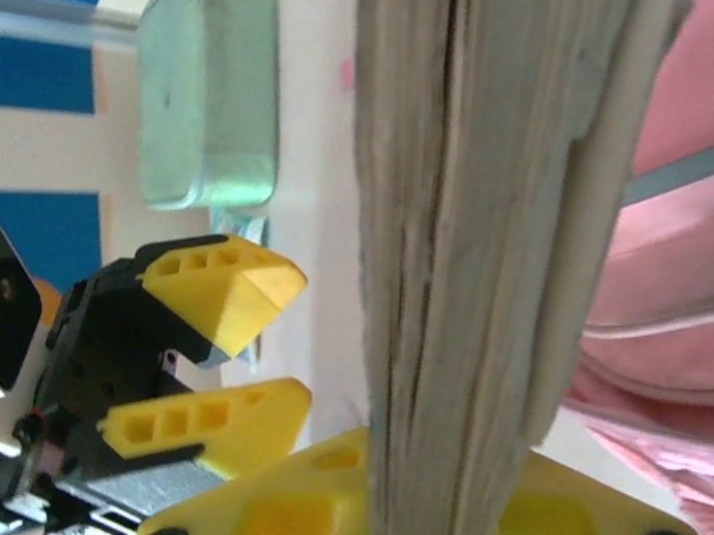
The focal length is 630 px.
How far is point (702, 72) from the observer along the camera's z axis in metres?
0.215

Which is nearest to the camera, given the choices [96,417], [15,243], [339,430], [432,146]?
[432,146]

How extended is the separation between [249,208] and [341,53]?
25.0 centimetres

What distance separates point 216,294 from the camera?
262 mm

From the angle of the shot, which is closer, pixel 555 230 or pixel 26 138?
pixel 555 230

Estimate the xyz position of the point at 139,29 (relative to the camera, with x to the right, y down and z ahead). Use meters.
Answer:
(-0.279, -0.307, 0.813)

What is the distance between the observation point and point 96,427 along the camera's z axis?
0.213 m

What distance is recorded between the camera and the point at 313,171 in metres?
0.621

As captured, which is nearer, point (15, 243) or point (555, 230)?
point (555, 230)

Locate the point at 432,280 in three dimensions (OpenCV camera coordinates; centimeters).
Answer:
(0.6, 0.1, 5.3)

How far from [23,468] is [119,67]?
790 millimetres

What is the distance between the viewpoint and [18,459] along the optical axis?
0.764ft

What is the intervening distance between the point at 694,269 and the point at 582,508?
175 mm

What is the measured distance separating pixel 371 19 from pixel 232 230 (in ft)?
2.411

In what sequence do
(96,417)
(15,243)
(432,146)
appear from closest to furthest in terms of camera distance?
(432,146), (96,417), (15,243)

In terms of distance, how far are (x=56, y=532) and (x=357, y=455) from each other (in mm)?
178

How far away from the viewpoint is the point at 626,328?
0.240 meters

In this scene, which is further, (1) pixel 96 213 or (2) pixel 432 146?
(1) pixel 96 213

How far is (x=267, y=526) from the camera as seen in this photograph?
0.247ft

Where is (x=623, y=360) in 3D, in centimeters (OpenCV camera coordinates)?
(11.3, 3.9, 26.0)

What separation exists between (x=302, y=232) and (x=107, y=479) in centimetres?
46.0

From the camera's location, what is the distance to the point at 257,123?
67.1 cm

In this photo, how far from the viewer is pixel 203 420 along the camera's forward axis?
206 millimetres
